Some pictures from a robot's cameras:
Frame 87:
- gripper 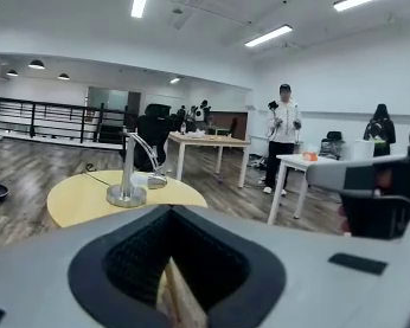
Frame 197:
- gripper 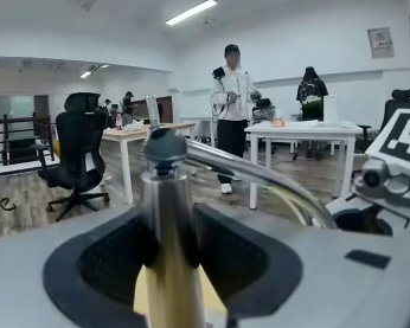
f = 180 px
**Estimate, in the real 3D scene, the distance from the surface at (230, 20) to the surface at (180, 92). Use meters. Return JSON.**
{"answer_m": 2.48}

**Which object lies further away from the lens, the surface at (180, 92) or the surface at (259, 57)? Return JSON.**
{"answer": "surface at (180, 92)"}

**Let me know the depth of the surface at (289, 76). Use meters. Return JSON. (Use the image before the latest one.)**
{"answer_m": 4.26}

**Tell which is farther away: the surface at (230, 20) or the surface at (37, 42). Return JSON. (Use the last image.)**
{"answer": "surface at (230, 20)"}

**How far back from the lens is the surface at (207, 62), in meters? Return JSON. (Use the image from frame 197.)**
{"answer_m": 4.22}

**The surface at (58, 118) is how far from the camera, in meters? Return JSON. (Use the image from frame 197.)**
{"answer_m": 1.00}

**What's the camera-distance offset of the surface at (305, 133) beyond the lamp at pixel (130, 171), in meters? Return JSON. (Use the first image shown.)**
{"answer_m": 3.65}

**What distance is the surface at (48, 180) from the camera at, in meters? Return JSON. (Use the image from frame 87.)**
{"answer_m": 1.84}

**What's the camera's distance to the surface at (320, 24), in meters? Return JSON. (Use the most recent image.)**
{"answer_m": 2.70}

